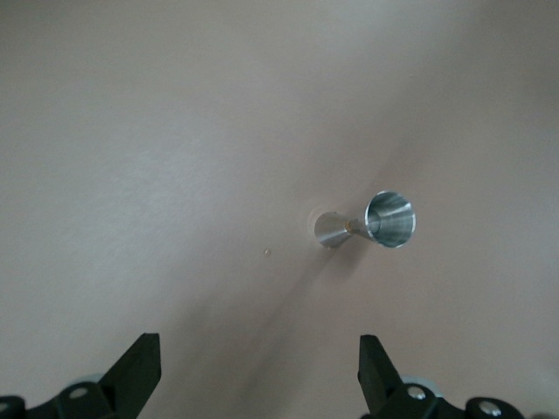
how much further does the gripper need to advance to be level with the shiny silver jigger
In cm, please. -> 14.7 cm
